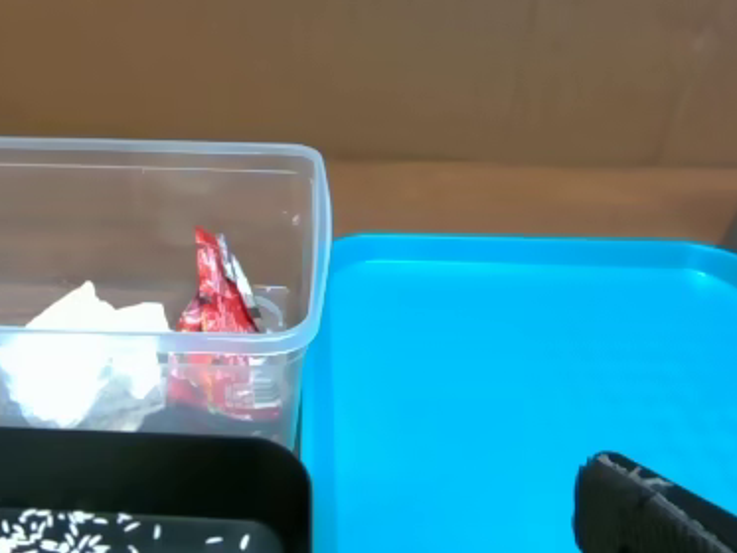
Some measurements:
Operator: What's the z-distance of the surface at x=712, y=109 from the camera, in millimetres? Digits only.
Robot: 614
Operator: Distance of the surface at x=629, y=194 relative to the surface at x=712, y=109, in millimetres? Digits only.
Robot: 115
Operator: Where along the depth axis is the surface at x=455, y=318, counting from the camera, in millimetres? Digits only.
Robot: 411
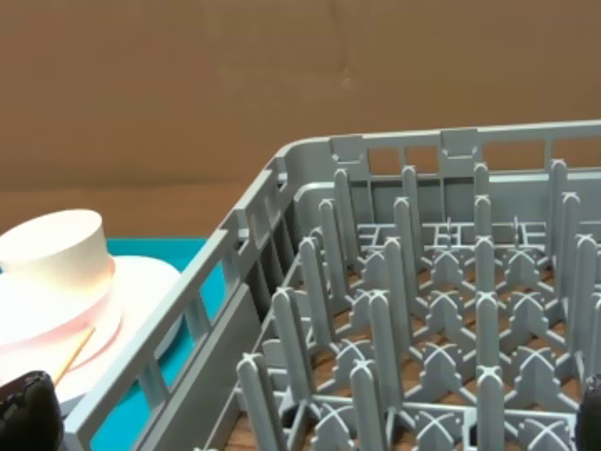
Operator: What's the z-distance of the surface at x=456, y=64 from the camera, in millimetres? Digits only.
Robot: 545
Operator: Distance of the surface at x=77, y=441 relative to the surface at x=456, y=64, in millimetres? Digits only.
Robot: 481
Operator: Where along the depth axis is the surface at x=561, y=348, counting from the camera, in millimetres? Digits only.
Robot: 331
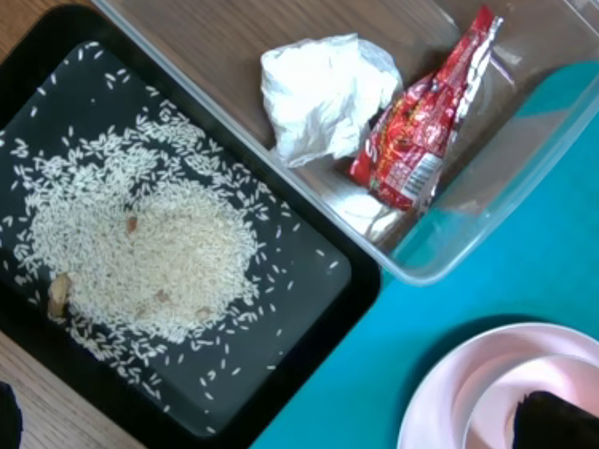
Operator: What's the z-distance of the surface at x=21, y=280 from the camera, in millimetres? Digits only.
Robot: 343
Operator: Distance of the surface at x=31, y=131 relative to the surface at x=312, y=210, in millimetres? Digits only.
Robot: 198
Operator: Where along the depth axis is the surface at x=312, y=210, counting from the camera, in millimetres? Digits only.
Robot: 359
